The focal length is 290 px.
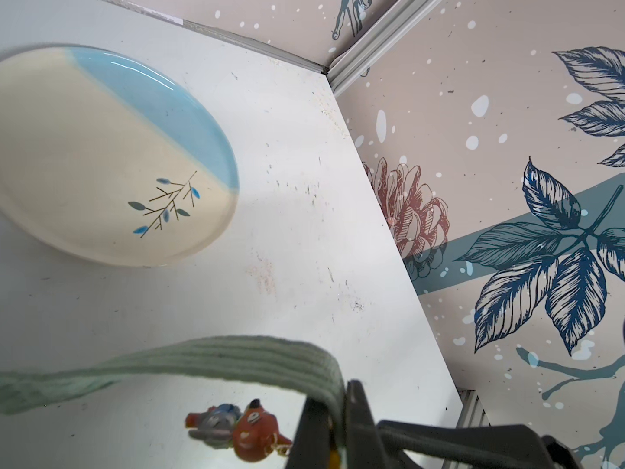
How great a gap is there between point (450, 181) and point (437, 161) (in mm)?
46

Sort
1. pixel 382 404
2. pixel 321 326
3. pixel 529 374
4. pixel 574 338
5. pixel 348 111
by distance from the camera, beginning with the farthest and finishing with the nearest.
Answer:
pixel 348 111 → pixel 529 374 → pixel 574 338 → pixel 382 404 → pixel 321 326

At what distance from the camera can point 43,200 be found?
24.0 centimetres

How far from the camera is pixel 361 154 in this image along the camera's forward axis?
0.693 meters

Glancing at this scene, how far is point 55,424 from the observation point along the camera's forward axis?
0.696 ft

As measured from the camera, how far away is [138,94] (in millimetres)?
317

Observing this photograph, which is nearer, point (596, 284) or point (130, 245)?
point (130, 245)

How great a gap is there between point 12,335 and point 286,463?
0.792 feet

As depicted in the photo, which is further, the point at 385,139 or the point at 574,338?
the point at 385,139

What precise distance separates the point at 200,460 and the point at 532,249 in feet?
1.866

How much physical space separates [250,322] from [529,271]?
1.645ft

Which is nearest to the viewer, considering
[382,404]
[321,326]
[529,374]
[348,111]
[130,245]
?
[130,245]

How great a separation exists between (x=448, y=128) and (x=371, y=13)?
28.5 cm

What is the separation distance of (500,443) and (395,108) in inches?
23.90

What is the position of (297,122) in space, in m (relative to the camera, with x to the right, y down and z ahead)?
(-0.023, -0.183, 0.505)

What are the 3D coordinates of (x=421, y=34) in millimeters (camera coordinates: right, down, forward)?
(217, -372, 552)

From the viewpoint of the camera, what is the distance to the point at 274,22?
524 mm

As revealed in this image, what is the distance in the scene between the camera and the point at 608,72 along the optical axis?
387 mm

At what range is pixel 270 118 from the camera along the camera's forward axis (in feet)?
1.507

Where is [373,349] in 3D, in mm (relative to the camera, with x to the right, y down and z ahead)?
(95, 164, 445)

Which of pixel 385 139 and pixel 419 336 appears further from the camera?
pixel 385 139

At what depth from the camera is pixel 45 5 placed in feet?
0.966

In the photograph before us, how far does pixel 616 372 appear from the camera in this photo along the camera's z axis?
452mm
